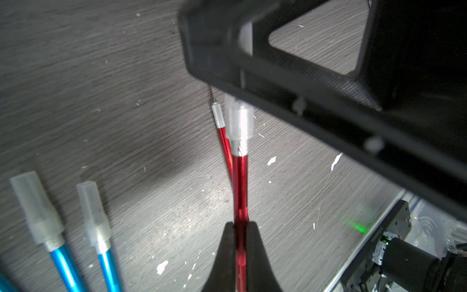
depth from camera for the translucent protective cap at [96, 221]
(in centimeters)
10.9
Actual length of the translucent protective cap at [96, 221], please. (in centimeters)
4.1
